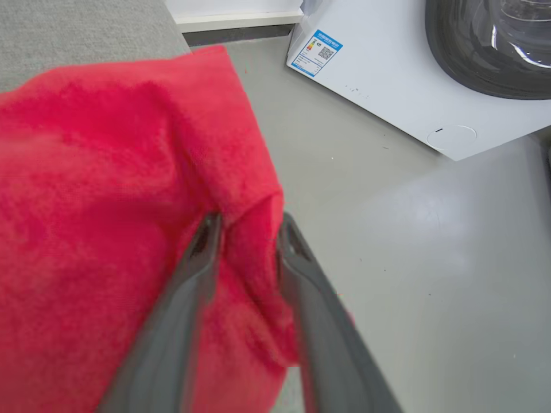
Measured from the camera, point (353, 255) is 65.3 centimeters away.
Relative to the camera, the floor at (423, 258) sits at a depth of 74.6 centimeters.
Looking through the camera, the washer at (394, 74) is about 67.9 centimeters away.
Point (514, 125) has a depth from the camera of 74.2 centimeters.
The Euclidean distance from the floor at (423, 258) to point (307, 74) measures 54.9 centimeters.
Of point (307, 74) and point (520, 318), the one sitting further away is point (520, 318).
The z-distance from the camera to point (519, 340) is 82.0 centimeters.
